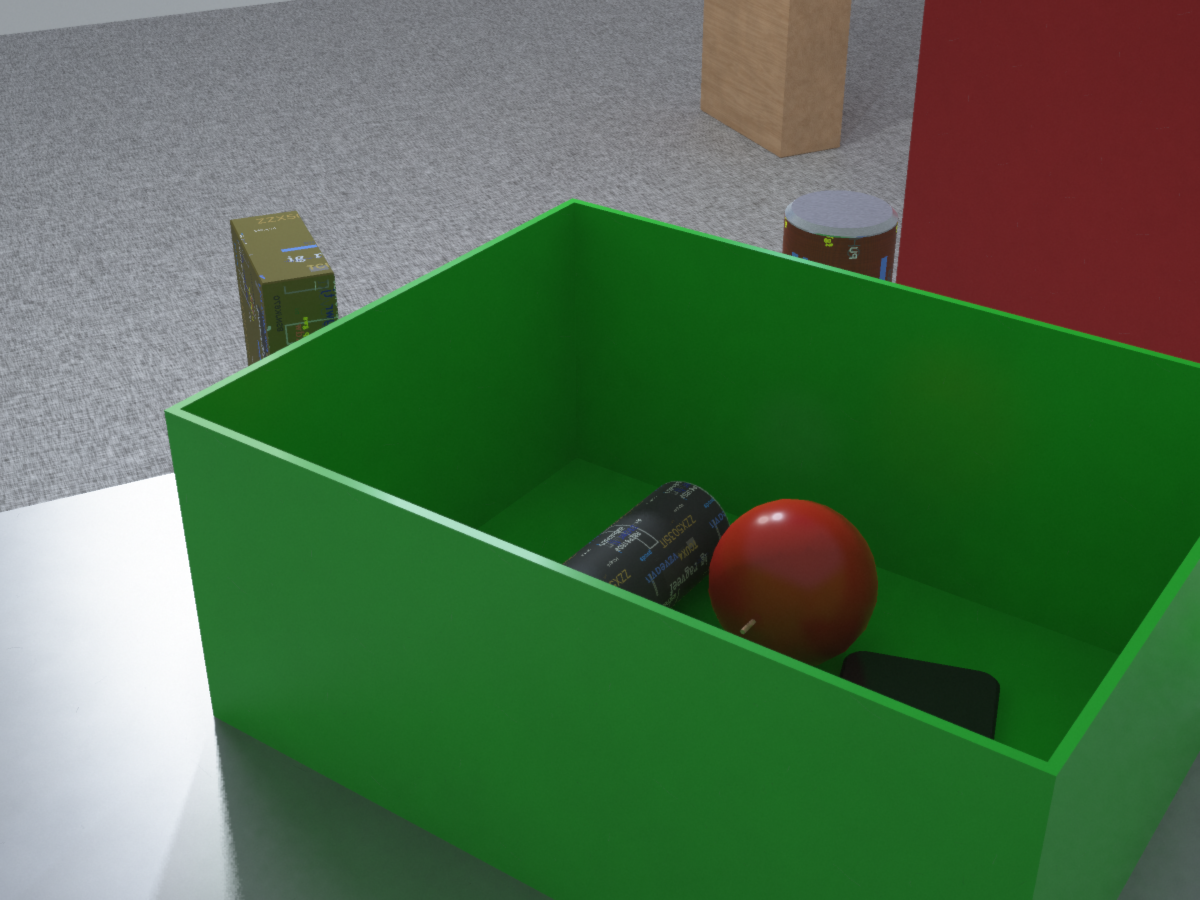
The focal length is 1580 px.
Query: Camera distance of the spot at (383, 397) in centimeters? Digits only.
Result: 79.7
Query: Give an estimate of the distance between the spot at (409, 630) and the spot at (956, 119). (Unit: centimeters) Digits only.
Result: 238.9
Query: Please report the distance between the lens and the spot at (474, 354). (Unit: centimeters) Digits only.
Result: 85.1
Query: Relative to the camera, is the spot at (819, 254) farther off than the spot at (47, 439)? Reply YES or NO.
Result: NO.
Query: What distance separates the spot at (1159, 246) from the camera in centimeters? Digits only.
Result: 244.3
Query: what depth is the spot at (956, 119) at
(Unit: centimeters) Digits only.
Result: 282.6
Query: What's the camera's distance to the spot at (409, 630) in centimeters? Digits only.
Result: 64.5
